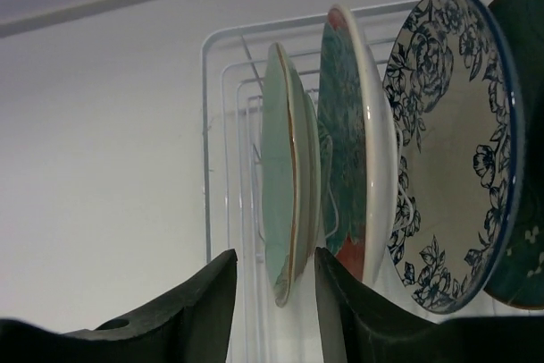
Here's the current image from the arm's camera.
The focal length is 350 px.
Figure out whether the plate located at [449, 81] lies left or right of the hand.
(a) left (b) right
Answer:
(b) right
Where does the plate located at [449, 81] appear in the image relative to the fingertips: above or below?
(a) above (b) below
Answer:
(a) above
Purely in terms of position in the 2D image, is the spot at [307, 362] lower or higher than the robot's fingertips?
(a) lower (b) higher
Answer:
(a) lower
